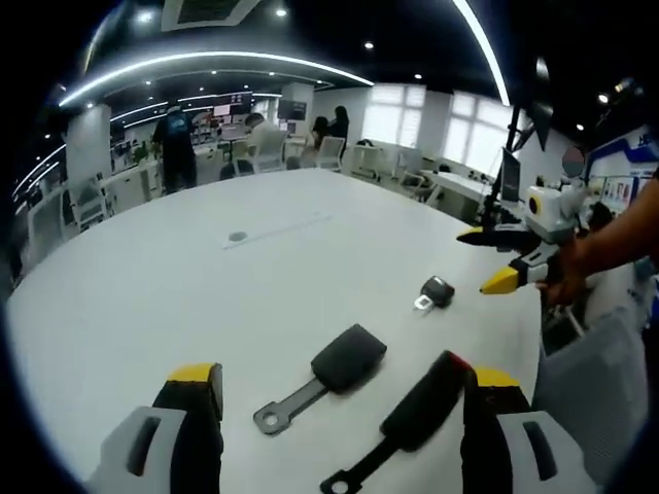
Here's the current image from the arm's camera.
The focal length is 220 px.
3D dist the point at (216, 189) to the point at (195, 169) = 193.3 cm
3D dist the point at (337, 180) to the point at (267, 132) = 173.4 cm
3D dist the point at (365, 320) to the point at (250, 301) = 16.2 cm
